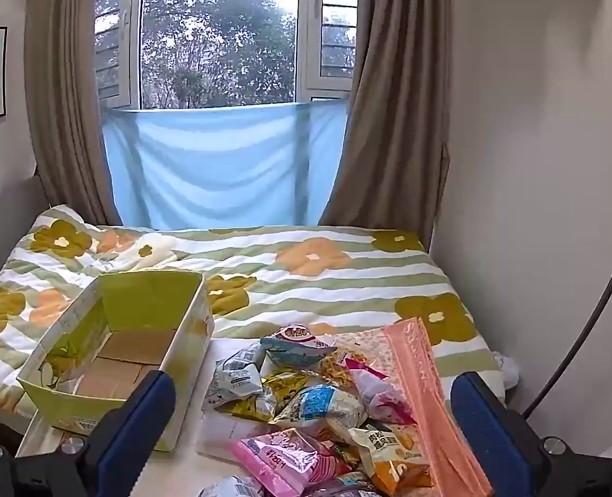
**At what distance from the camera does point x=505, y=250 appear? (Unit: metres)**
Its depth is about 1.010 m.

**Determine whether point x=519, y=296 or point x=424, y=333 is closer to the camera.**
Point x=424, y=333, it seems.

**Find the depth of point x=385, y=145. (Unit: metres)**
I'd say 1.597 m.

